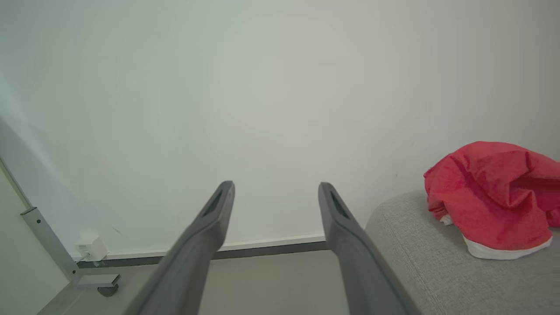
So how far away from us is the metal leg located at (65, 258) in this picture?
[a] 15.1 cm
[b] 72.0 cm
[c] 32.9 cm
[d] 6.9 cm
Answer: [b] 72.0 cm
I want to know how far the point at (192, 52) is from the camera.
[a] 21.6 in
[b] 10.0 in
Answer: [a] 21.6 in
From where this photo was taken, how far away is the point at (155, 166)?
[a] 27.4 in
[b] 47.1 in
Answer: [a] 27.4 in
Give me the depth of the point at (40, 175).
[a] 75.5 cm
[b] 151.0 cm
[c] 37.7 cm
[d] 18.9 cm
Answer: [a] 75.5 cm
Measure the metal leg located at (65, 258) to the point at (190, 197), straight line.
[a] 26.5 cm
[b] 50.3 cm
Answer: [b] 50.3 cm
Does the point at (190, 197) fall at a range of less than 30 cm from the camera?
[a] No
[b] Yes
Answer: [a] No
